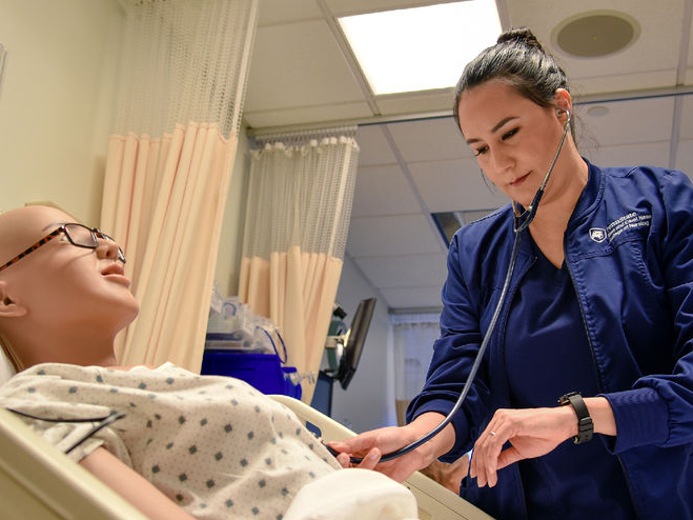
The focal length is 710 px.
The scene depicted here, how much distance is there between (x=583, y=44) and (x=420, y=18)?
30.1 inches

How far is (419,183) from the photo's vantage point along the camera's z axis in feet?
14.9

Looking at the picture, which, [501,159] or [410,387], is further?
[410,387]

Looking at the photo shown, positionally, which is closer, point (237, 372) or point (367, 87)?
point (237, 372)

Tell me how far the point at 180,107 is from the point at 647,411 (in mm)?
2100

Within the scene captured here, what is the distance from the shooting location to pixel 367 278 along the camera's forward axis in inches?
250

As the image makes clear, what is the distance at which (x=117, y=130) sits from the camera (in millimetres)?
2666

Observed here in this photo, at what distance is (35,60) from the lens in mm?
2381

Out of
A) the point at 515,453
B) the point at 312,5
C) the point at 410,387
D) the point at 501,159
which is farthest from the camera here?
the point at 410,387

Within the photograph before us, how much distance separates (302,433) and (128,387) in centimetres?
26

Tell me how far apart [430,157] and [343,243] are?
91 cm

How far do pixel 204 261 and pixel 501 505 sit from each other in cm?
148

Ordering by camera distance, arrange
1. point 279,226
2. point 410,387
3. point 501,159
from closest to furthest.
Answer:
point 501,159 < point 279,226 < point 410,387

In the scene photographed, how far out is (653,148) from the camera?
410cm

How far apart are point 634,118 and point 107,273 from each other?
10.7ft

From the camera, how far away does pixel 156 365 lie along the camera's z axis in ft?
7.43

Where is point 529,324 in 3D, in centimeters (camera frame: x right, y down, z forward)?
(35, 12, 136)

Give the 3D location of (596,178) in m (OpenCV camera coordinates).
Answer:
(0.50, -0.16, 1.42)

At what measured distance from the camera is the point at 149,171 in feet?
8.55

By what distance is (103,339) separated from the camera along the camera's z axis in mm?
1261

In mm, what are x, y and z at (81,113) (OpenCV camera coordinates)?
(-984, -545, 2626)

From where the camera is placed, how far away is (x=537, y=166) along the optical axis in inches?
55.8

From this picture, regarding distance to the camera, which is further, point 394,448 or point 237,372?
point 237,372
